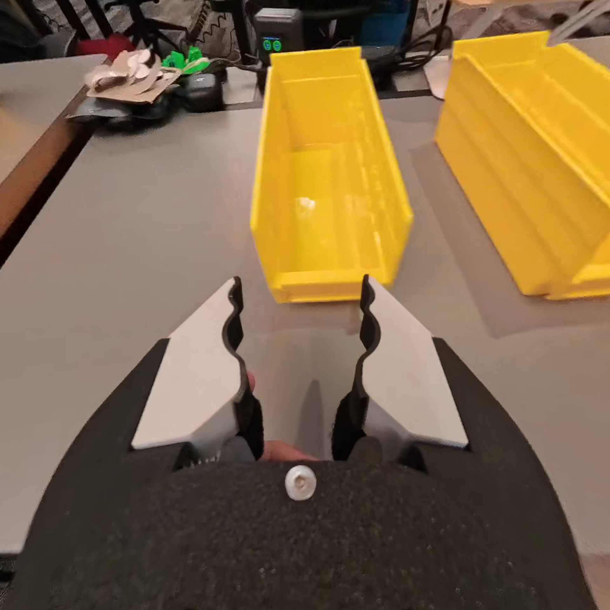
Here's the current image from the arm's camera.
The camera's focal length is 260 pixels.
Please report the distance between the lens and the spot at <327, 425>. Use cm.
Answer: Roughly 20.1cm.
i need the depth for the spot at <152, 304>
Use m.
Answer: I'd say 0.264m.
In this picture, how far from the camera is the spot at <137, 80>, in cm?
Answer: Maybe 42.0cm.
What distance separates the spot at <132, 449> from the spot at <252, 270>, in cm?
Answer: I get 23.1cm.
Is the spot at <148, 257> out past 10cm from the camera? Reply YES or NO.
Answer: YES
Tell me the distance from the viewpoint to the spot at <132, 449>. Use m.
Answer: Looks like 0.059m.
